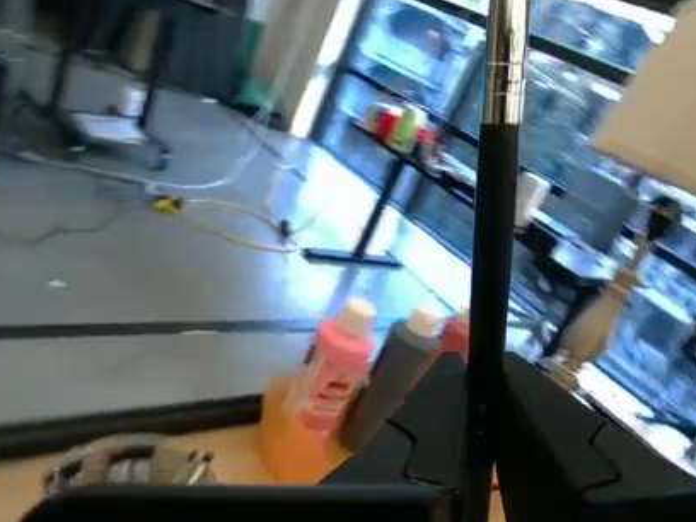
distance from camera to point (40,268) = 2.085 m
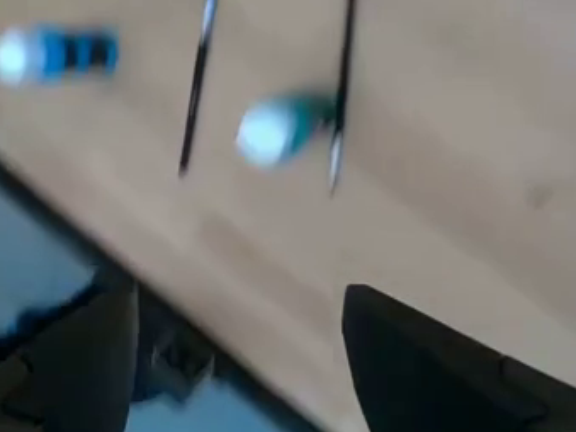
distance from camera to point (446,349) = 0.081 m
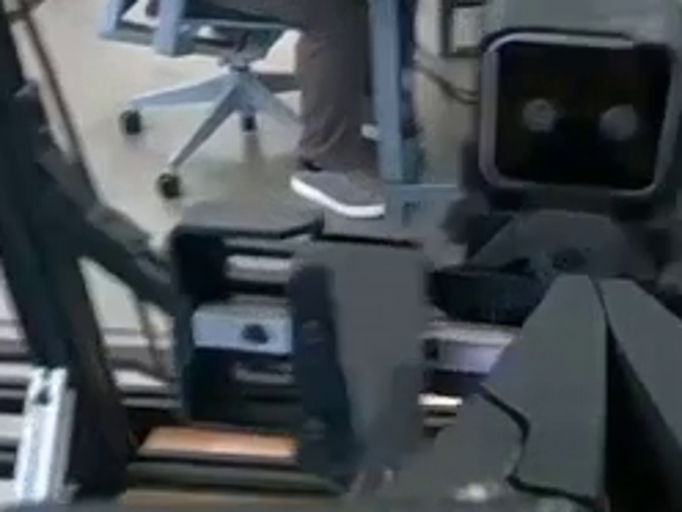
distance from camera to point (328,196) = 2.258 m
